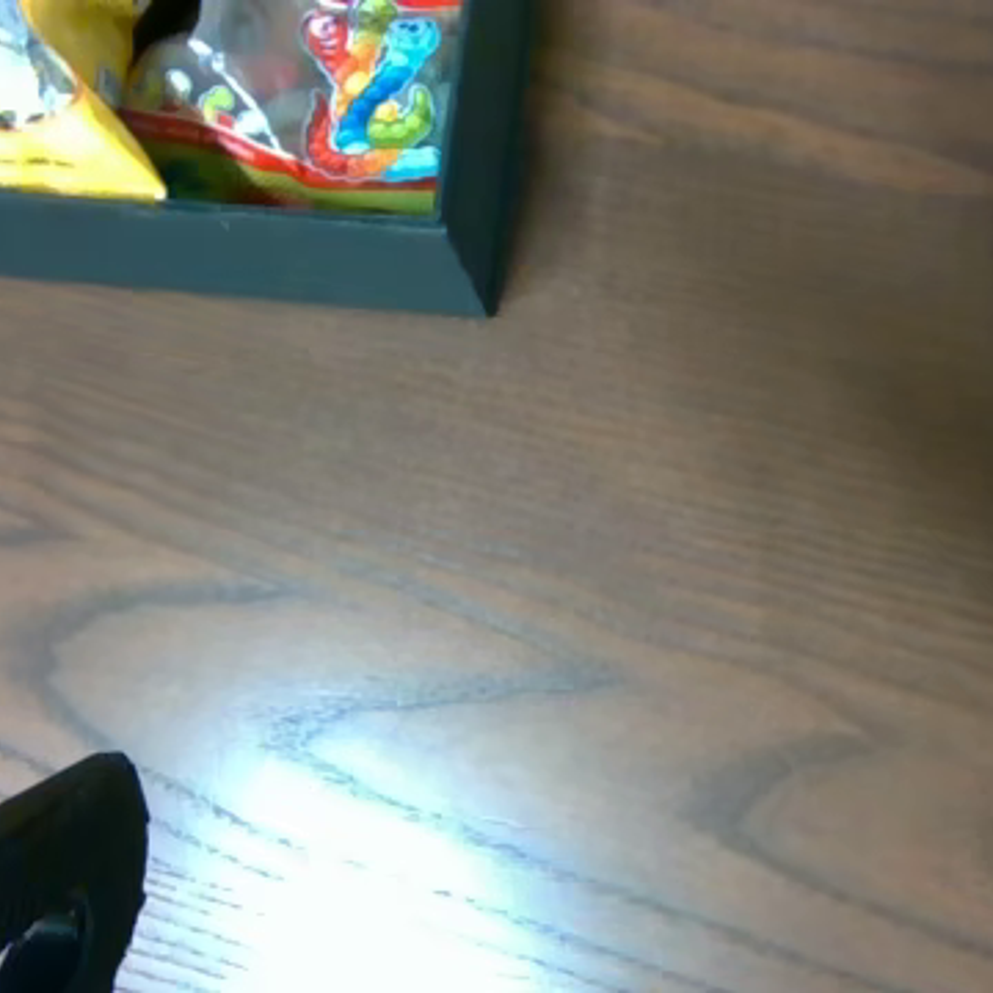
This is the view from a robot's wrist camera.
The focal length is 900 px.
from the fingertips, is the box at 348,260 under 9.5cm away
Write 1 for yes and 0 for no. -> 0
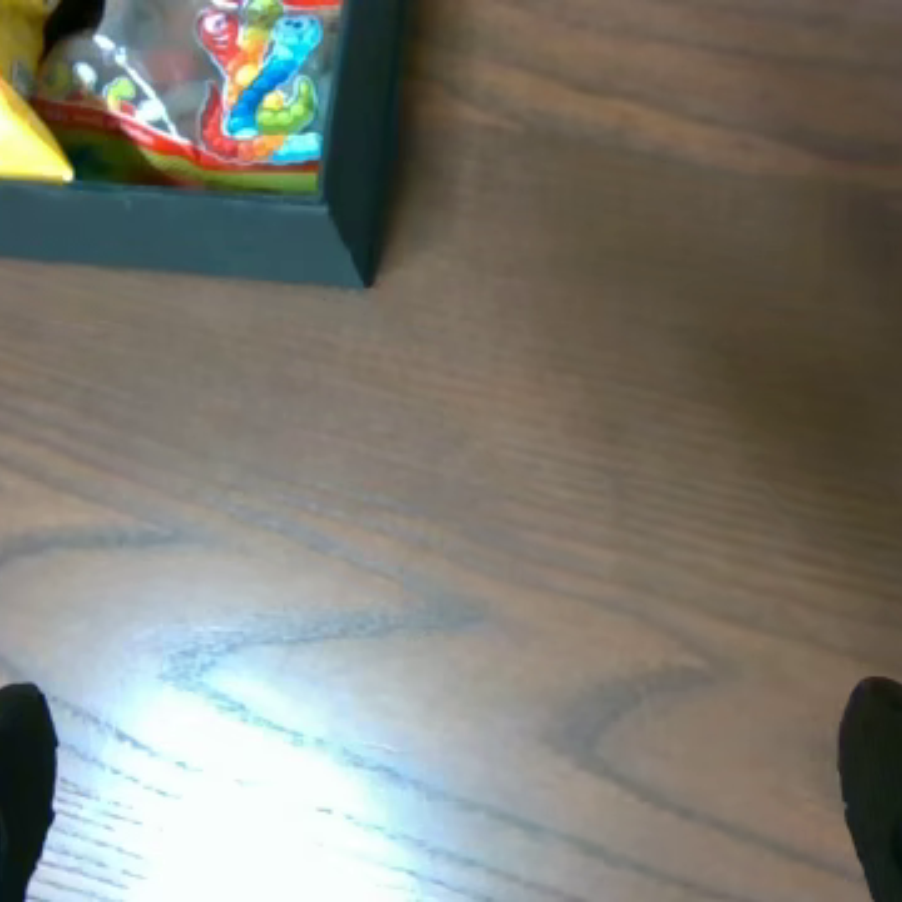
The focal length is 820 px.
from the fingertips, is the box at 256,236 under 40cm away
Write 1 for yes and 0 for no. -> 1
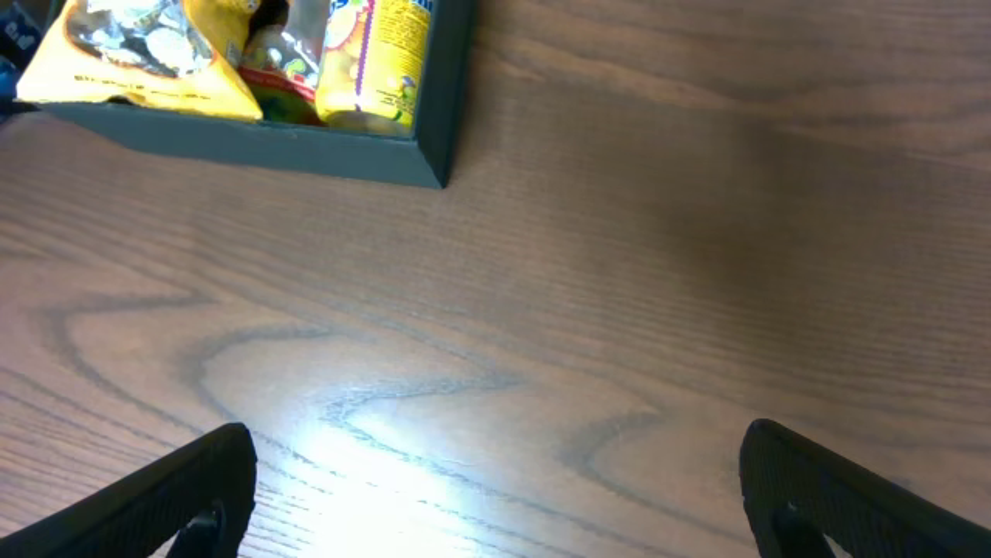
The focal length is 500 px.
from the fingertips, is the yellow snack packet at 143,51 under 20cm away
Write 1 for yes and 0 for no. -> 0
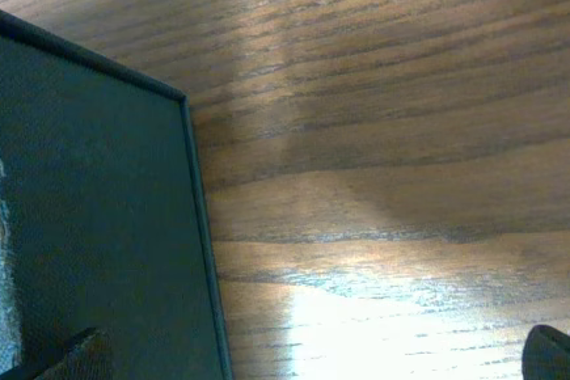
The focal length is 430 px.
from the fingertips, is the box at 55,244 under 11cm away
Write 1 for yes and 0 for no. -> 1
